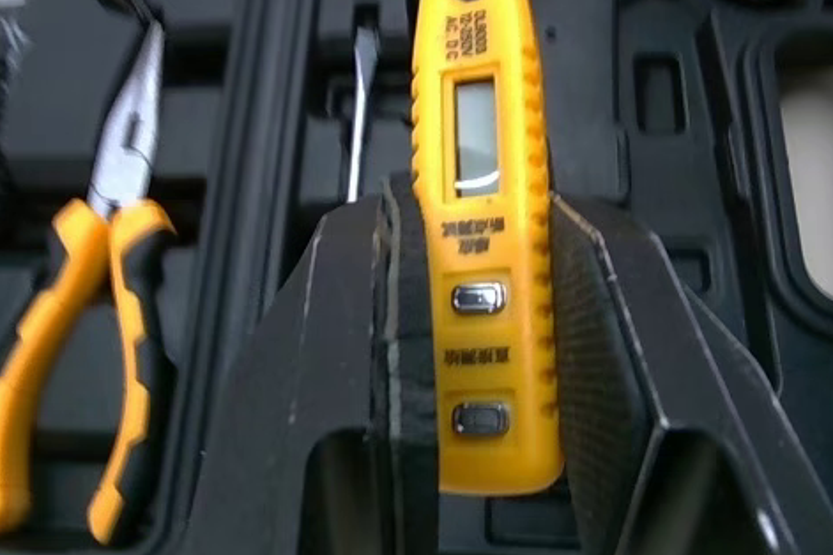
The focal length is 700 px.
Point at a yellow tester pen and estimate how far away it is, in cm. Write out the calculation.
Position in the image: (478, 89)
Edge pixels: (414, 163), (547, 156)
Size in pixels = sqrt((547 - 414)^2 + (163 - 156)^2) = 133 px
Real size: about 1.8 cm
Distance from the camera = focal length * real size / size in pixels = 700 * 1.8 / 133 = 9.5 cm
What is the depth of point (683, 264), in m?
0.205
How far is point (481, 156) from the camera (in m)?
0.093
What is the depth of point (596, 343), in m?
0.067
